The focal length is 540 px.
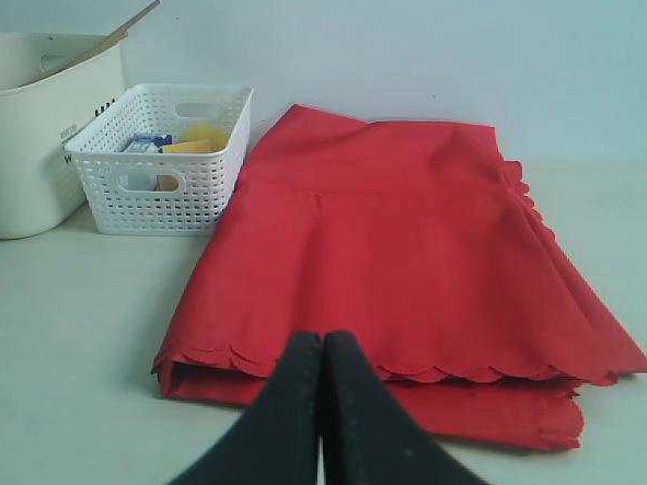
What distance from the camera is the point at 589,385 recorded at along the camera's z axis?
1.210 feet

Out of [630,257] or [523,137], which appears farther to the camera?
[523,137]

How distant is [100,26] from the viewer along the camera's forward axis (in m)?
0.62

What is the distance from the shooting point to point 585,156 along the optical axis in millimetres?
669

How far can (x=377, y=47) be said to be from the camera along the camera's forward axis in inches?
24.00

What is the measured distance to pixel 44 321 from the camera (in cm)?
41.4

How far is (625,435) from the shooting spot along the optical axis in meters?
0.34

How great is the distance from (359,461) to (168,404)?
306 millimetres

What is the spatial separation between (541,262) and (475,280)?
5.5 centimetres

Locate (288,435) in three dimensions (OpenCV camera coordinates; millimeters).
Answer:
(-5, 27, 78)

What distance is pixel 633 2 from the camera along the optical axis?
56.7 cm

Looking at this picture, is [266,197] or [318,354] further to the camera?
[266,197]

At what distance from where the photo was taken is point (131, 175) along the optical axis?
488 mm

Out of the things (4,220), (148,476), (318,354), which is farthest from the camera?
(4,220)

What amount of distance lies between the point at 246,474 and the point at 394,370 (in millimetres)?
300

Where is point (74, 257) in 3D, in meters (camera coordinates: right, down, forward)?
(-0.222, 0.014, 0.485)

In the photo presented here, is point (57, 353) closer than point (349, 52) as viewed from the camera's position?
Yes

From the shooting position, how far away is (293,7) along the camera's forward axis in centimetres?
59.1

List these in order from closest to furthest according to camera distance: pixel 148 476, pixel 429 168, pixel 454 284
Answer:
pixel 148 476, pixel 454 284, pixel 429 168

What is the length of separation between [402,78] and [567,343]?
14.81 inches

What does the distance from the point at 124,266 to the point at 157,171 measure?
89 mm

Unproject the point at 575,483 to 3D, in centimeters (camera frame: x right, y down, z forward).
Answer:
(13.9, 13.3, 30.9)

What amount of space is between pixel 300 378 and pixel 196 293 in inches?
12.50
